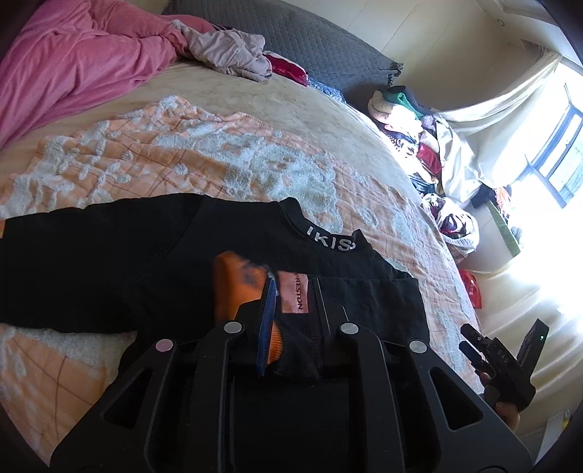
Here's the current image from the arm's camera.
### Quick one: depth of the spot at pixel x=364, y=297?
0.285 m

### Hey, which is nearer the camera, the spot at pixel x=317, y=48 or the spot at pixel x=282, y=95?
the spot at pixel x=282, y=95

### What distance separates the spot at pixel x=144, y=92 from the camera?
0.407 m

### Tell me which of the spot at pixel x=309, y=111 and the spot at pixel x=411, y=314 is more distant from the lens.
the spot at pixel x=309, y=111

### At what distance from the camera does the spot at pixel x=340, y=223 appear?
0.392 m

### how far the spot at pixel x=411, y=314 from the spot at pixel x=144, y=92
0.762 m

